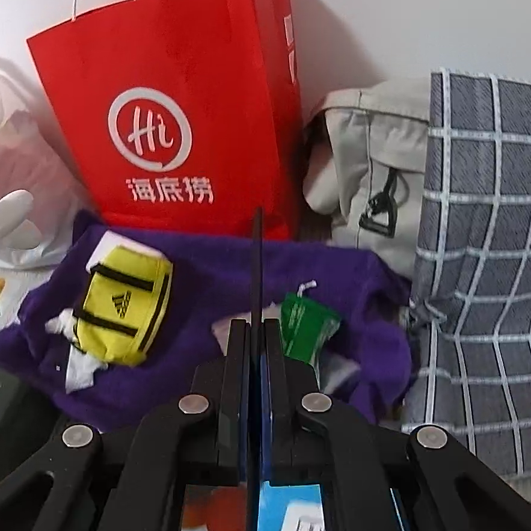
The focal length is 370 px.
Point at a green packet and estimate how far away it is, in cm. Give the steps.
Position in the image: (306, 322)
Endpoints: (279, 318), (326, 341)
Apparent size = √((326 − 279)² + (341 − 318)²) = 52 px
Real size ≈ 4.4 cm
Depth = focal length × real size ÷ apparent size = 370 × 4.4 ÷ 52 = 31.3 cm
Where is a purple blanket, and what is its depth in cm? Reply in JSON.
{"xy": [222, 282], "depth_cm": 37.0}
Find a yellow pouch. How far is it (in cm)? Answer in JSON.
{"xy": [125, 307], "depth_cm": 32.6}
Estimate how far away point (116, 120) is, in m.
0.314
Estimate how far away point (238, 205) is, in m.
0.349
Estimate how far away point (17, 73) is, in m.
0.429
